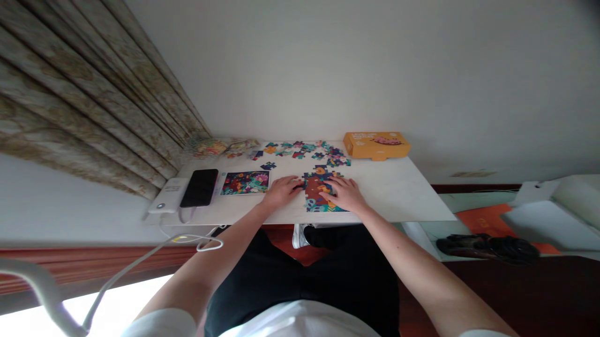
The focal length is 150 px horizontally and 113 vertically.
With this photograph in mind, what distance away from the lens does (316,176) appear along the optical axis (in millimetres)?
526

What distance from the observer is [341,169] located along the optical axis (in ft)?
1.807

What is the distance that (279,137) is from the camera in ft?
2.214

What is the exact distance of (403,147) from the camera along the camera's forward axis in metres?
0.582

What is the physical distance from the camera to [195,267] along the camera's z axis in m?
0.268

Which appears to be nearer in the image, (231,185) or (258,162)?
(231,185)

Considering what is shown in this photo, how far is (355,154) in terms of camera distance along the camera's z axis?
578 mm

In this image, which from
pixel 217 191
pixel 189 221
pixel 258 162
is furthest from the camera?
pixel 258 162

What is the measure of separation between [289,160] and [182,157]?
1.263ft

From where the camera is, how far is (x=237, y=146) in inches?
23.75

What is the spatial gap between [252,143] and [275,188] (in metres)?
0.303

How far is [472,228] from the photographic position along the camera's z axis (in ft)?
2.143

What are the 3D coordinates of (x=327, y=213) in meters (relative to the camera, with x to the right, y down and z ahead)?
(0.088, 0.174, 0.430)

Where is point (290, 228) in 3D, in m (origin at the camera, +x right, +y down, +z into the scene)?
(-0.050, 0.531, 0.981)

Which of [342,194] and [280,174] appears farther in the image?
[280,174]

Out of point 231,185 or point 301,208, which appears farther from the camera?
point 231,185

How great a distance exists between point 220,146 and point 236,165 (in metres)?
0.119

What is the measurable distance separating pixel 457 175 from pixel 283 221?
1.461 metres

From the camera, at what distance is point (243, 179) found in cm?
51.6

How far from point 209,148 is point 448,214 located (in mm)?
852

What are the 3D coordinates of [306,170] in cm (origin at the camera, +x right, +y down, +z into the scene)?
(3.4, 0.5, 54.9)

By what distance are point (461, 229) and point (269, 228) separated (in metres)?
0.992

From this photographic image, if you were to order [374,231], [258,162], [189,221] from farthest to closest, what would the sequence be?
[258,162]
[189,221]
[374,231]
